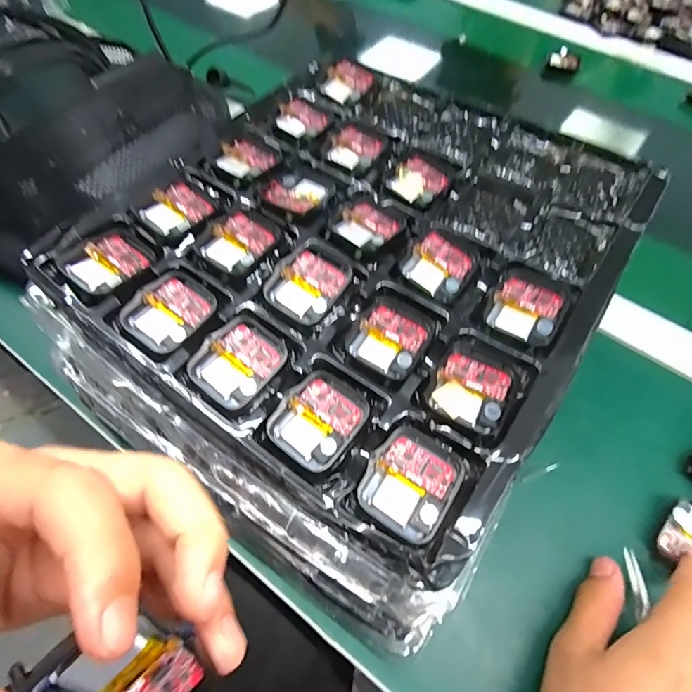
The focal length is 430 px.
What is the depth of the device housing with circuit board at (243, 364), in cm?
21.6
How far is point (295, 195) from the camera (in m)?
0.27
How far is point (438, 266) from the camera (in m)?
0.24
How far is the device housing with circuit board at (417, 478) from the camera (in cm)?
19.0
